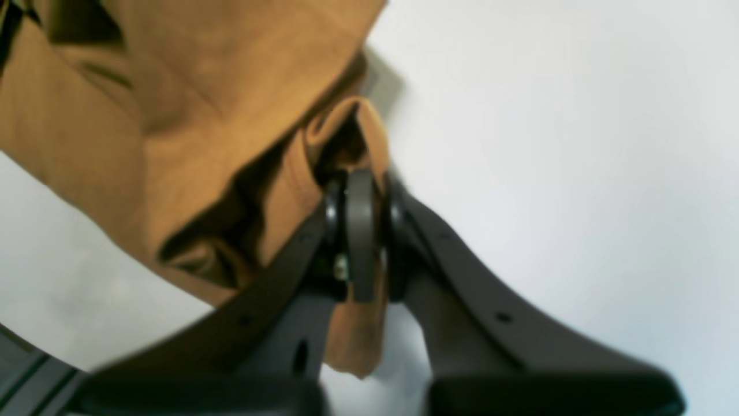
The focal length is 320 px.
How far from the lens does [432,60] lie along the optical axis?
14.8 cm

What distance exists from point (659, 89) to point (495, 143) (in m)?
0.08

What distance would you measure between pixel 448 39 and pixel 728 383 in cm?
32.0

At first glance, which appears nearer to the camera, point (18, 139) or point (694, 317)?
point (18, 139)

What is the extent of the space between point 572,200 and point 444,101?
9.0cm

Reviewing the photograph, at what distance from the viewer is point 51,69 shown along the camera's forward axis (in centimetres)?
13.7

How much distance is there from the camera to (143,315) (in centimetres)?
19.5

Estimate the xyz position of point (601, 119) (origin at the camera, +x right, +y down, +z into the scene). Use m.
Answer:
(0.116, -0.045, 0.158)

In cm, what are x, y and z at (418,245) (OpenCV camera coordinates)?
(1.3, 1.0, 8.3)

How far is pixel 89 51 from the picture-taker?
0.13 m

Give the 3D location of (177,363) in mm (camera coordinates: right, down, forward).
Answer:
(-29, 23, 47)

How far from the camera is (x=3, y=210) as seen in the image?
6.54 inches

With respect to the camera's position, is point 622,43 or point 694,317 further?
point 694,317

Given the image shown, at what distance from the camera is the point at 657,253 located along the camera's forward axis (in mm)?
187

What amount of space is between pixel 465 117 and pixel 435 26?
4.4cm

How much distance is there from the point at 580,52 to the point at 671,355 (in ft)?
0.71

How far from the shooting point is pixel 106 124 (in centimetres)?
14.6

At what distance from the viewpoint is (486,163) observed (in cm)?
16.6

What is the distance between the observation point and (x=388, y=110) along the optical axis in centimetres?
15.5

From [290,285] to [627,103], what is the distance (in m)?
0.18

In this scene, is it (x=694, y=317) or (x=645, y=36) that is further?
(x=694, y=317)
